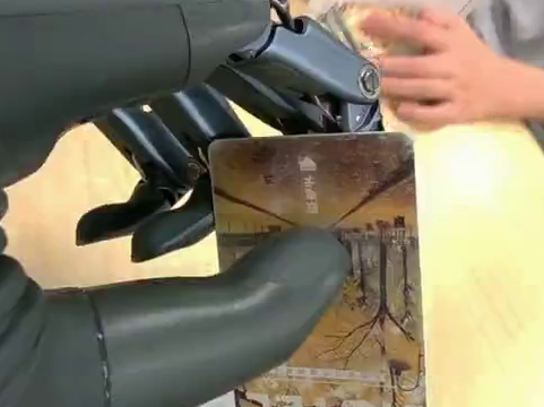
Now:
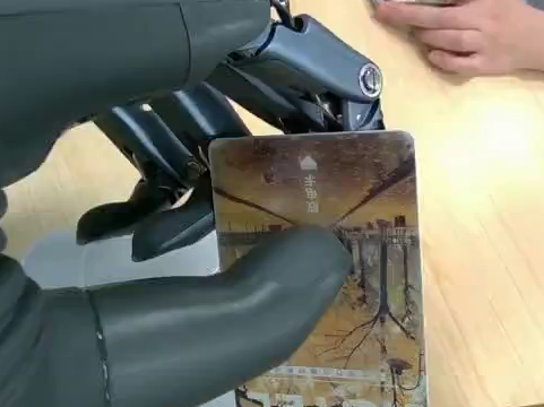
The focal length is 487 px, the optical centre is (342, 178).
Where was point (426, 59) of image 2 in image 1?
[396, 111]
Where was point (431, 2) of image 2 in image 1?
[402, 52]
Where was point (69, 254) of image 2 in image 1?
hidden
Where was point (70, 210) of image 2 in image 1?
hidden
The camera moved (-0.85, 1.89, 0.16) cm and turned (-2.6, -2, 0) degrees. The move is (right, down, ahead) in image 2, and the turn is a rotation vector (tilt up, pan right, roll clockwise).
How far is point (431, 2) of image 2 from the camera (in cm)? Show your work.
Same point in image 1: (402, 52)
Lens distortion: small
With the camera's turn undone = (402, 52) rotated by (2.6, 2, 0) degrees = (420, 27)
Parallax in y = 27 − 2 = 25 px
Pixels from centre = 27 − 178 = -151 px
Depth = (focal length × move down − pixels from centre × move ahead) / parallax = (487 × 1.89 − (-151) × 0.16) / 25 = (920.43 − (-24.16)) / 25 = 944.59 / 25 = 37.8 cm
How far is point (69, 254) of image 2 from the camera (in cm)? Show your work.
Same point in image 1: hidden, so can't triangulate
Estimated depth ≈ 18.5 cm
